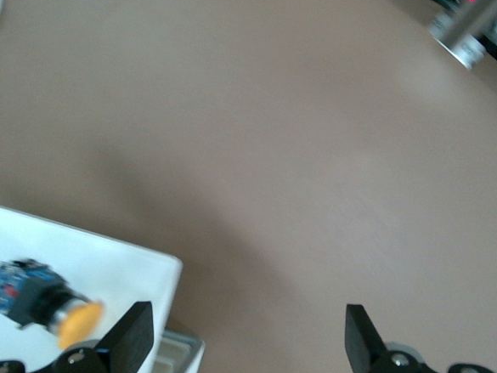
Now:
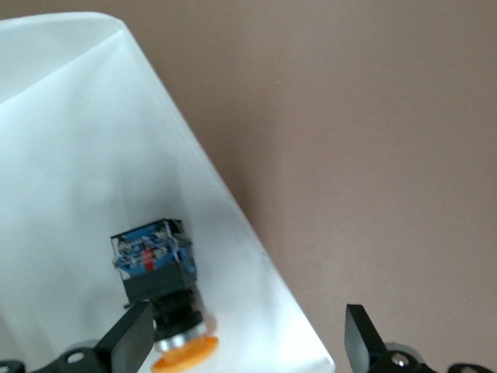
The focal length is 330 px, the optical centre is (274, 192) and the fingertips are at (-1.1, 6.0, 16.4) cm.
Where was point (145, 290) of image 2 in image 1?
[23, 310]
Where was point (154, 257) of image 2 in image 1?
[13, 287]
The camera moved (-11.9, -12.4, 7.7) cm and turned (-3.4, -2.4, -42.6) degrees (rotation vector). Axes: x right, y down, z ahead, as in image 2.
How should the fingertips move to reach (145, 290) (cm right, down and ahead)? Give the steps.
In image 1: (23, 310)
Lens distortion: small
Corrected for the turn = (23, 310) rotated by (3.4, 2.4, 42.6) degrees = (38, 99)
Parallax in y = 99 − 290 = -191 px
Pixels from centre = 99 − 192 = -93 px
Depth = (focal length × move down − pixels from centre × move ahead) / parallax = (330 × (-12.4) − (-93) × 7.7) / (-191) = (-4092 − (-716.1)) / (-191) = -3375.9 / (-191) = 17.7 cm
Right of the camera = (x − centre x) × depth / focal length = (145 − 274) × 17.7 / 330 = -6.9 cm
Down from the camera = (y − centre y) × depth / focal length = (290 − 192) × 17.7 / 330 = 5.3 cm
From the fingertips = (right, down, depth) − fingertips = (-6.9, 5.3, 17.7) − (-1.1, 6.0, 16.4) = (-5.8, -0.7, 1.3) cm
Between the fingers? no
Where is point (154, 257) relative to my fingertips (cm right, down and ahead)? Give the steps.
In image 1: (13, 287)
Lens distortion: small
Corrected for the turn = (13, 287) rotated by (3.4, 2.4, 42.6) degrees = (45, 76)
Parallax in y = 76 − 257 = -181 px
Pixels from centre = 76 − 192 = -116 px
Depth = (focal length × move down − pixels from centre × move ahead) / parallax = (330 × (-12.4) − (-116) × 7.7) / (-181) = (-4092 − (-893.2)) / (-181) = -3198.8 / (-181) = 17.7 cm
Right of the camera = (x − centre x) × depth / focal length = (154 − 274) × 17.7 / 330 = -6.4 cm
Down from the camera = (y − centre y) × depth / focal length = (257 − 192) × 17.7 / 330 = 3.5 cm
From the fingertips = (right, down, depth) − fingertips = (-6.4, 3.5, 17.7) − (-1.1, 6.0, 16.4) = (-5.3, -2.5, 1.3) cm
Between the fingers? no
